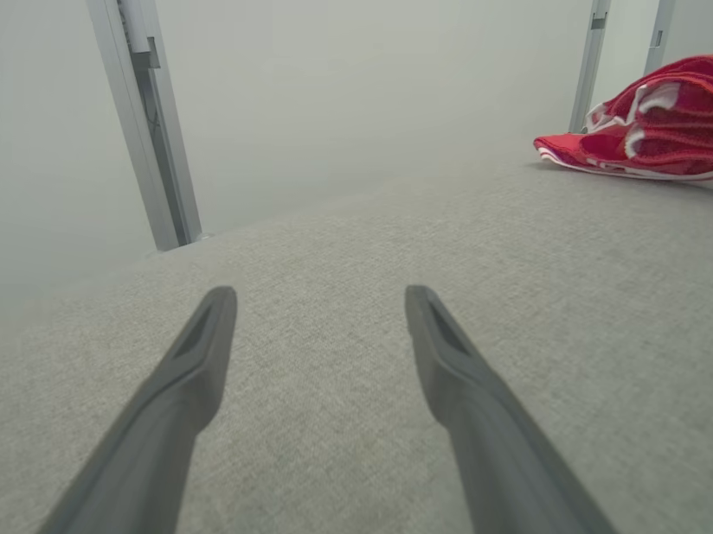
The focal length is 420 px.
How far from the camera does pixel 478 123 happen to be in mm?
885

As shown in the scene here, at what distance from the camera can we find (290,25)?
1.890 feet

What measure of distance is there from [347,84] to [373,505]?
658mm

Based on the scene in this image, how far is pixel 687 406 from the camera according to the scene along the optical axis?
137mm

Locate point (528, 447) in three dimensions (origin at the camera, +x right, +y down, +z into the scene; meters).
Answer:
(0.025, 0.027, 0.063)

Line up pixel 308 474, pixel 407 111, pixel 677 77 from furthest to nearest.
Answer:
pixel 407 111 → pixel 677 77 → pixel 308 474

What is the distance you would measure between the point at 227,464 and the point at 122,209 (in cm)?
49.9

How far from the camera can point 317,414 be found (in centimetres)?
13.7

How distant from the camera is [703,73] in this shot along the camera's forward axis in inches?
11.67

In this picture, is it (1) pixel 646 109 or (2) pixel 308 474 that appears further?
(1) pixel 646 109

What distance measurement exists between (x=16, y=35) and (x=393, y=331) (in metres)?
0.501

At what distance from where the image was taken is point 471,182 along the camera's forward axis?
0.357 meters

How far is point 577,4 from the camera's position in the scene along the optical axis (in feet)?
3.044

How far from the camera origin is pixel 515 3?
81.8 centimetres

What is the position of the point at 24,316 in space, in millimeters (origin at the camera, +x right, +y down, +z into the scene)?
(-177, 27, 212)

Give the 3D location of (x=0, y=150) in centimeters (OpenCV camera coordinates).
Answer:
(-38.2, -12.6, 42.2)

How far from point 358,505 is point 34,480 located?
9.7cm

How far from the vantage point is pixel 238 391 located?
14.7 centimetres

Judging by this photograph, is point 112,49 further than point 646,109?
Yes

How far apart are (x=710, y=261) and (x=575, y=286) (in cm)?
7.9

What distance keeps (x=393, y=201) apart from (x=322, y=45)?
0.409 metres

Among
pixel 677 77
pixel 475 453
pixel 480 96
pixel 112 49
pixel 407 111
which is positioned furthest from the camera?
pixel 480 96

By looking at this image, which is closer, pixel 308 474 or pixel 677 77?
pixel 308 474
